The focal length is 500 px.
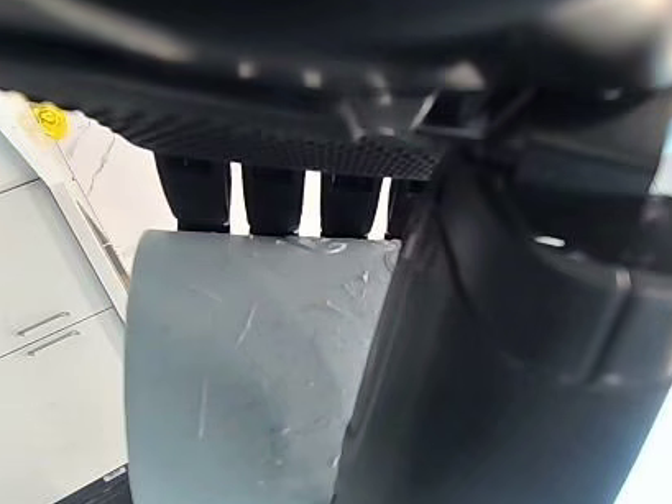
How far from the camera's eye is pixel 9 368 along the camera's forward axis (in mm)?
1394

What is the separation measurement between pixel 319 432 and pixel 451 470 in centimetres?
3.9

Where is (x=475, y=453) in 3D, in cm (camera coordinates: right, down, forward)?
(1.7, 2.4, 5.8)

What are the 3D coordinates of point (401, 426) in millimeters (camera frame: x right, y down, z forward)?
(8, 22, 61)

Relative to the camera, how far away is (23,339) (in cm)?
141.0

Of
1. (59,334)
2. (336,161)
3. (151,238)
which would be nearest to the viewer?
(336,161)

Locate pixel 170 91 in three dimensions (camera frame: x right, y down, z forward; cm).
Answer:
(-1.7, -1.6, 5.3)

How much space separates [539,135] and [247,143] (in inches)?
1.85

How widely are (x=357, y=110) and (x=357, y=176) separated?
4.9cm

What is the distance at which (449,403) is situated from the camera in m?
0.058

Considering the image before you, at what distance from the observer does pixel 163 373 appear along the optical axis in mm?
97

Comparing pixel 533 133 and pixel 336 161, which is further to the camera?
pixel 336 161

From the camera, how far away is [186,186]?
0.389ft

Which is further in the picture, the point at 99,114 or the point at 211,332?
the point at 211,332

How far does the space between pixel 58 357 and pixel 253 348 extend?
1.546 metres

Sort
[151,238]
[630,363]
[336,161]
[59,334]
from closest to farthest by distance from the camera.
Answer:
1. [630,363]
2. [336,161]
3. [151,238]
4. [59,334]

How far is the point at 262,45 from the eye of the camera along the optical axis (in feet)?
0.159

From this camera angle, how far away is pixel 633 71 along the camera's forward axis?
49 mm

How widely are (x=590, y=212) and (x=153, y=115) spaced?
0.052m

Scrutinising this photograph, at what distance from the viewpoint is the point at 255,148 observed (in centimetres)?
8.6

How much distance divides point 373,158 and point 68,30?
53 millimetres

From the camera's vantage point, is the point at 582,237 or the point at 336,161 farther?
the point at 336,161

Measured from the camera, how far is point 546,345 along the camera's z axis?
0.051 meters
